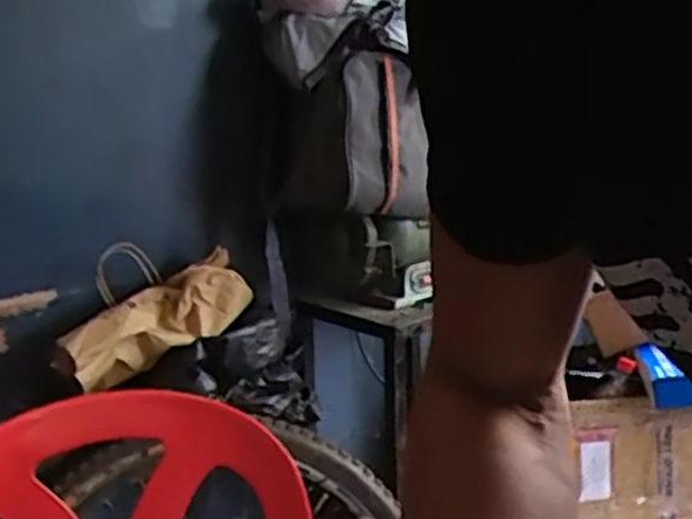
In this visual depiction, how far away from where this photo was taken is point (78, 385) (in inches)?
46.35

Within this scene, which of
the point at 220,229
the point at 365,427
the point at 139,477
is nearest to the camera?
the point at 139,477

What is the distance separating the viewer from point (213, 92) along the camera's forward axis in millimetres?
1293

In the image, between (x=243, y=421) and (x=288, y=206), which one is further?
(x=288, y=206)

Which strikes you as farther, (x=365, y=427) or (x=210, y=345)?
(x=365, y=427)

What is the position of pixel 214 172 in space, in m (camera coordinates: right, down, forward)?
(-0.210, -0.139, 1.296)

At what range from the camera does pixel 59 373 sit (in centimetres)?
117.6

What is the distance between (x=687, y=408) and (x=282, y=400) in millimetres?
748

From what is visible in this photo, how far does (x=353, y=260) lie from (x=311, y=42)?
351 mm

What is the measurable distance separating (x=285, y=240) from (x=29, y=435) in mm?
607

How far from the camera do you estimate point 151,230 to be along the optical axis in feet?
4.480

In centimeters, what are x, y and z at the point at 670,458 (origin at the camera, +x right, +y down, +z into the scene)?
(58.2, 35.8, 148.3)

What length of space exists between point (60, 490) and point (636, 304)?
99.3 centimetres

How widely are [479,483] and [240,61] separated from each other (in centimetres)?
104.0

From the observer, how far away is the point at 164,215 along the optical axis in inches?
55.08

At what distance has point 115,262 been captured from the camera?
1.180m

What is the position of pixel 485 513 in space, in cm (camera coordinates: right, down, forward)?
(6.1, 11.1, 35.8)

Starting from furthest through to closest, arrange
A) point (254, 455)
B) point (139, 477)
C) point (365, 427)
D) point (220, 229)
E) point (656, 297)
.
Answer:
1. point (365, 427)
2. point (220, 229)
3. point (139, 477)
4. point (254, 455)
5. point (656, 297)

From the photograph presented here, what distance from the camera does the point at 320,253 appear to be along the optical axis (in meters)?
1.334

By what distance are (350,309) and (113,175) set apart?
1.448 ft

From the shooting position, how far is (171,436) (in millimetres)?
844

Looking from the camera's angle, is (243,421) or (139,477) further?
(139,477)

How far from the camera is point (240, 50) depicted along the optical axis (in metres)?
1.290
